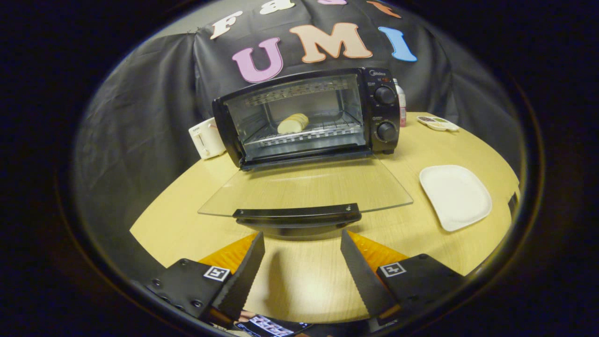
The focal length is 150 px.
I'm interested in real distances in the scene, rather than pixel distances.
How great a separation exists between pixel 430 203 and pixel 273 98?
14.99 inches

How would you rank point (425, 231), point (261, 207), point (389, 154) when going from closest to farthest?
1. point (425, 231)
2. point (261, 207)
3. point (389, 154)

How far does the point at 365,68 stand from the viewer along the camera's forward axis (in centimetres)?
18.2

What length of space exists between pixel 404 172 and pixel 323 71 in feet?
0.821

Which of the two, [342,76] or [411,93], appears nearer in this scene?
[342,76]

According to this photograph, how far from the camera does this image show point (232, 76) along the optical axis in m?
0.614

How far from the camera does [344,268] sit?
126 millimetres

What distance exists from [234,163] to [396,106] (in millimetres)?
357

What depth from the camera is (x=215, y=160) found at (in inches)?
19.41

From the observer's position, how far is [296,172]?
0.300m

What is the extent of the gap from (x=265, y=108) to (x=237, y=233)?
15.89 inches

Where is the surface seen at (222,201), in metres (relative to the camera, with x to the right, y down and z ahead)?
(-0.154, 0.059, 0.259)

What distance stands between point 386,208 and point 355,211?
3.32 inches

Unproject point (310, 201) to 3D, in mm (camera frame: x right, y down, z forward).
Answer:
(10, 46, 225)

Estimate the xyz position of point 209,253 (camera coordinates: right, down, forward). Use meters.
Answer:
(-0.136, 0.131, 0.162)

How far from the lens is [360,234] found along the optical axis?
16.1 cm

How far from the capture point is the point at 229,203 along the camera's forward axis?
0.824 ft

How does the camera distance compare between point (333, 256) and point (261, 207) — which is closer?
point (333, 256)

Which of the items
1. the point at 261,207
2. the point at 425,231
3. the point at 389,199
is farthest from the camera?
the point at 261,207

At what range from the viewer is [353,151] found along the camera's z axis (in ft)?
0.941

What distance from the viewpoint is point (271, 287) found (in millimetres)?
116

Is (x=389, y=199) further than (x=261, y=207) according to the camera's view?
No

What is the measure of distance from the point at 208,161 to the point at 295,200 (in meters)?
0.463
